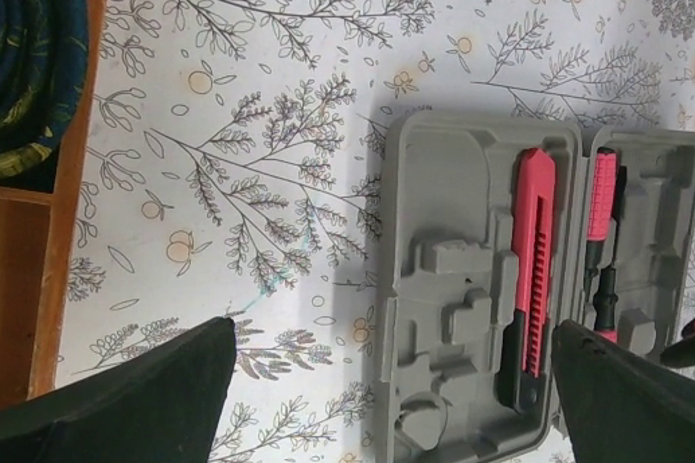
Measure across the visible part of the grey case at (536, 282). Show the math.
Real size ≈ 20.1 cm
Endpoints: (525, 450), (547, 121)
Size in the image = √((547 − 525)² + (450 − 121)²) = 330 px
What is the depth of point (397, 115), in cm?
25.8
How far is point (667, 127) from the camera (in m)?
0.374
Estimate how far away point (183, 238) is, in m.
0.218
